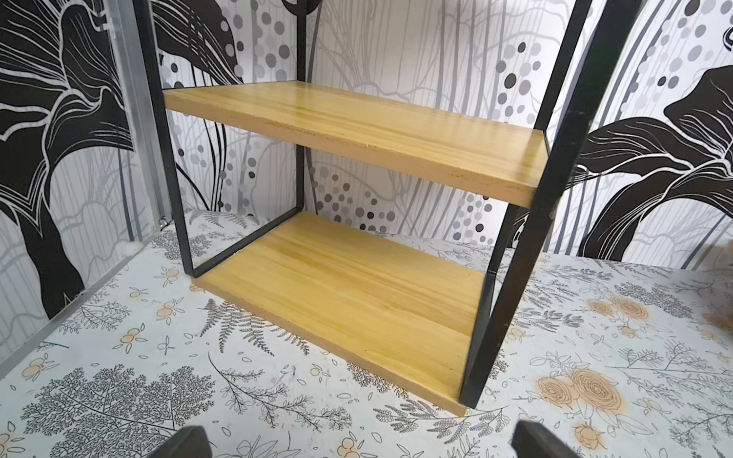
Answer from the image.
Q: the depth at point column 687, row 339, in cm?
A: 38.8 cm
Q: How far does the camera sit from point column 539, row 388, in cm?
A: 29.2 cm
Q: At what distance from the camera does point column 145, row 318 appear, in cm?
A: 28.8 cm
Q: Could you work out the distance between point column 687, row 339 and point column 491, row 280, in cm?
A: 22.7 cm
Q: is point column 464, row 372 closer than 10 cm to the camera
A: Nope
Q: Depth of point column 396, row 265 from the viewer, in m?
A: 0.404 m
